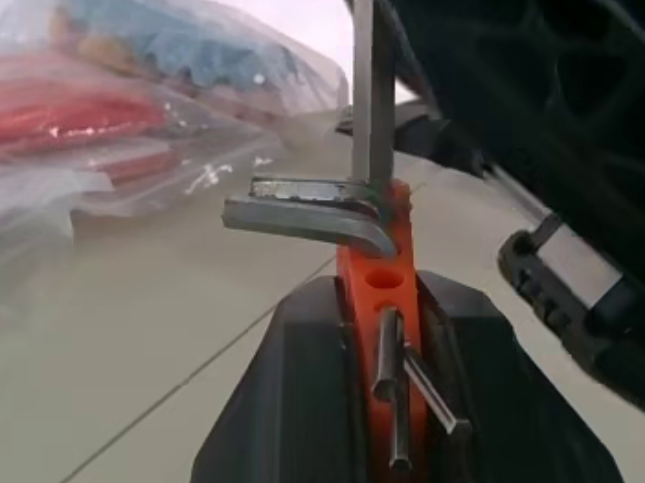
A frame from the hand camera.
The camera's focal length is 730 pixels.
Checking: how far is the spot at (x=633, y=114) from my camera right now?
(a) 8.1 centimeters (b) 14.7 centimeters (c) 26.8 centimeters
a
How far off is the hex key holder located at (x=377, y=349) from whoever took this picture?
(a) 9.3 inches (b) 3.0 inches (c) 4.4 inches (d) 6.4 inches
b
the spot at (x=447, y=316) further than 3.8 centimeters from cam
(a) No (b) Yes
b
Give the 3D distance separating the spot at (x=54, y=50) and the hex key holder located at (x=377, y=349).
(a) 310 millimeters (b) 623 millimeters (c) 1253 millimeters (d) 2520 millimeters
b
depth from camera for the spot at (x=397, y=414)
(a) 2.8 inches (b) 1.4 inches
a
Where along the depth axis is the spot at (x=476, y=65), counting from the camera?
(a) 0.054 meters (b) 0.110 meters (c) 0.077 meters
c
